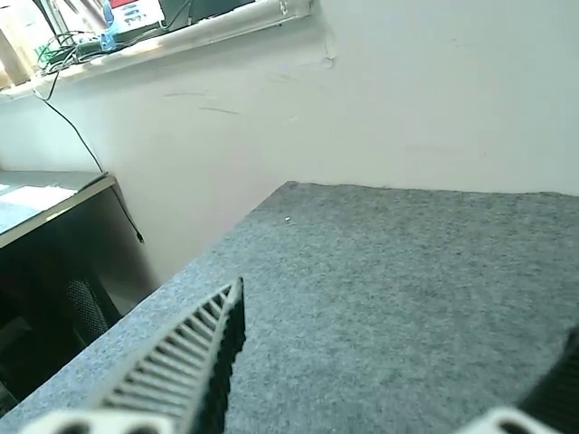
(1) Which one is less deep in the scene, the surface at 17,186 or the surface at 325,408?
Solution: surface at 325,408
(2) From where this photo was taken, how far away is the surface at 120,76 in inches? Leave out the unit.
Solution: 32.7
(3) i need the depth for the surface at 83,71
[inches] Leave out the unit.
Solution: 32.8
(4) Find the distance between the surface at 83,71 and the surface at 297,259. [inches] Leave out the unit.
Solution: 25.6
